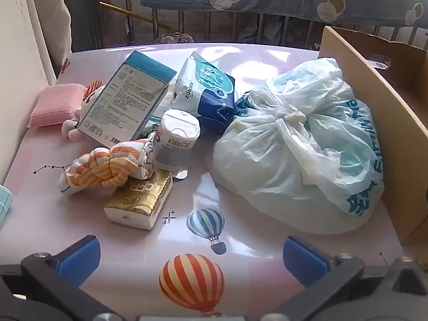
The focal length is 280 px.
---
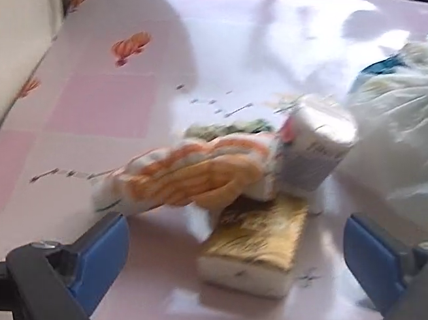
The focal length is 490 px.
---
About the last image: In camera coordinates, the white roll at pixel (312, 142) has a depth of 32.2 centimetres.
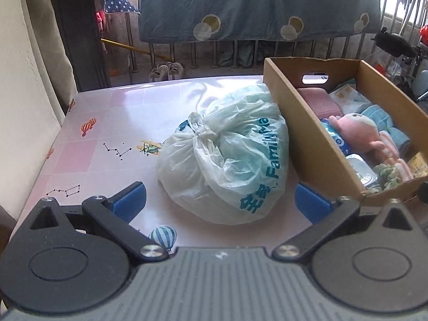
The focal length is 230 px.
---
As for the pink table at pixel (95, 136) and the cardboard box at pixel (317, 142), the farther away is the pink table.
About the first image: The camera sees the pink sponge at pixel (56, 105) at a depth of 40.6 centimetres.
